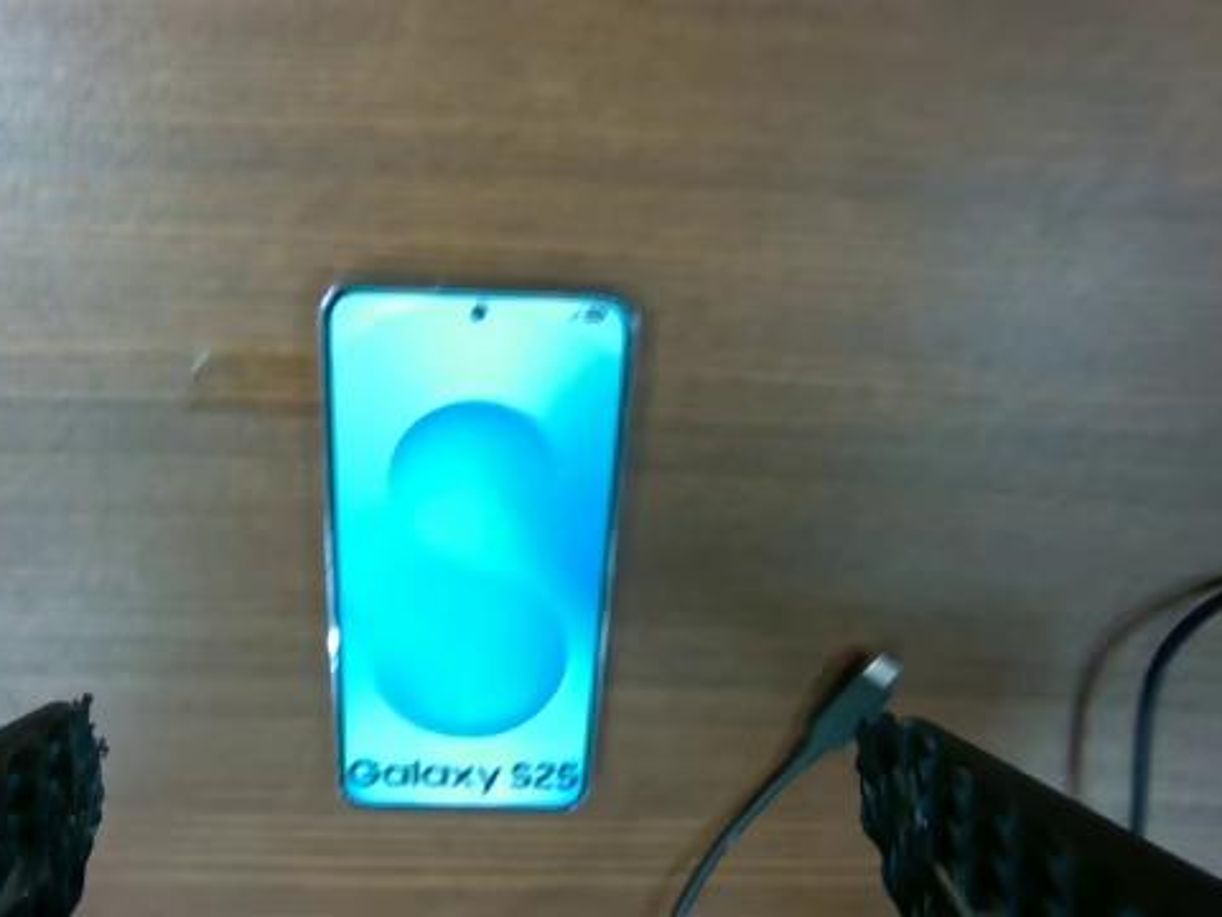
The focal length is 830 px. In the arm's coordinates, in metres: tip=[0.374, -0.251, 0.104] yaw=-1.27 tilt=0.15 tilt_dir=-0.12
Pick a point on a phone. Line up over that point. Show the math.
Phone: at (477, 378)
Spot straight below the gripper: (467, 460)
Offset right in the image ≈ 0.002 m
Offset up in the image ≈ 0.020 m
Image right, in the arm's axes = (cos(yaw), sin(yaw)) = (cos(-1.27), sin(-1.27)) = (0.296, -0.955)
Image up, in the arm's axes = (-sin(yaw), cos(yaw)) = (0.955, 0.296)
Move = offset right × image right + offset up × image up = 0.002 × (0.296, -0.955) + 0.020 × (0.955, 0.296) = (0.020, 0.004) m
New position = tip + move = (0.374, -0.251) + (0.020, 0.004) = (0.394, -0.247) m
Length of the move = √(0.020² + 0.004²) = 0.02040 m
Already lined up (within 0.02 m)? 0.02040 ≥ 0.02, so no
